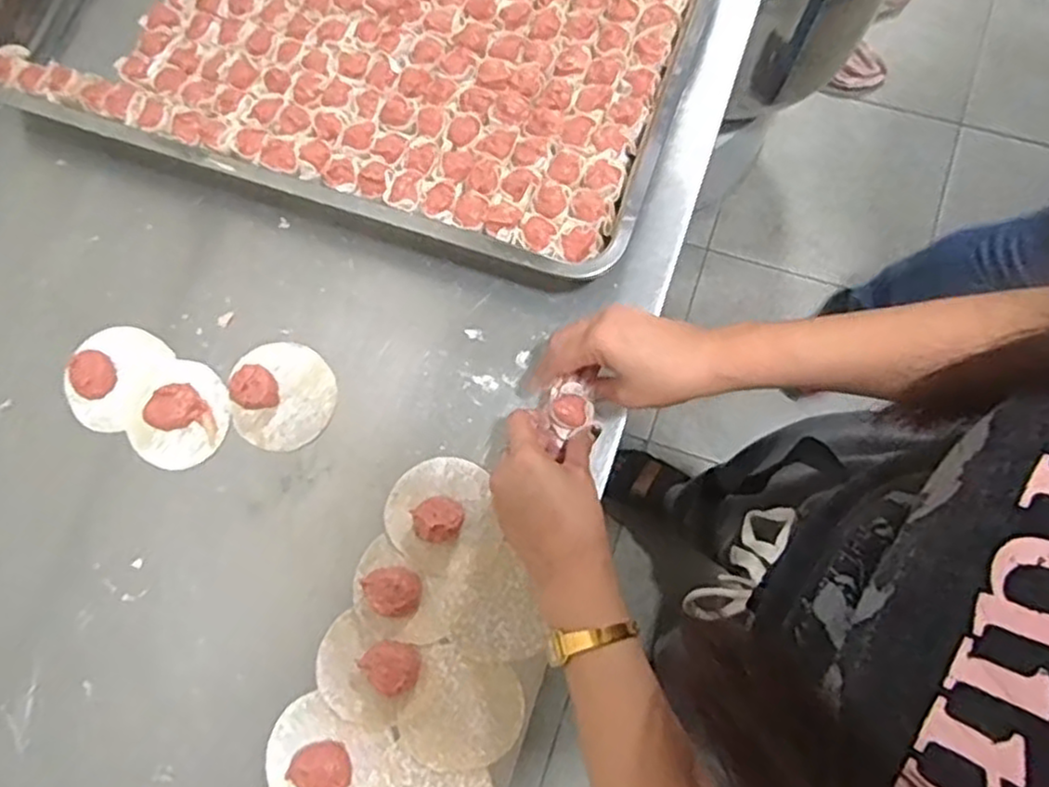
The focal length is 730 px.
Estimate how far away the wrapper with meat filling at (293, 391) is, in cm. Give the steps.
Edge pixels: (229, 396), (337, 396)
Real span: about 8.3 cm
Span in pixels = 337 - 229 = 108 px
Distance = focal length * real span / span in pixels = 730 * 8.3 / 108 = 56.1 cm
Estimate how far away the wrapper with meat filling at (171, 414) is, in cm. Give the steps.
Edge pixels: (177, 358), (177, 470)
Real span: about 8.7 cm
Span in pixels = 470 - 358 = 112 px
Distance = focal length * real span / span in pixels = 730 * 8.7 / 112 = 56.7 cm
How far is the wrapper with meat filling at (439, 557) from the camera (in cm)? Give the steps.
Edge pixels: (437, 456), (437, 576)
Real span: about 8.7 cm
Span in pixels = 576 - 456 = 120 px
Distance = focal length * real span / span in pixels = 730 * 8.7 / 120 = 52.9 cm
